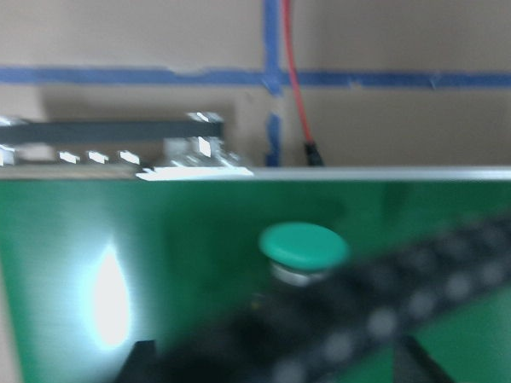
How deep is the green button at (301, 246) relative to the fingertips, in the gripper's pointing direction? 2.9 cm
Up or down relative to the camera picture to get the arm pointing at the green button at (301, 246)? Up
Lateral shift needed to align the end effector with the green button at (301, 246)? Right by 1.6 cm
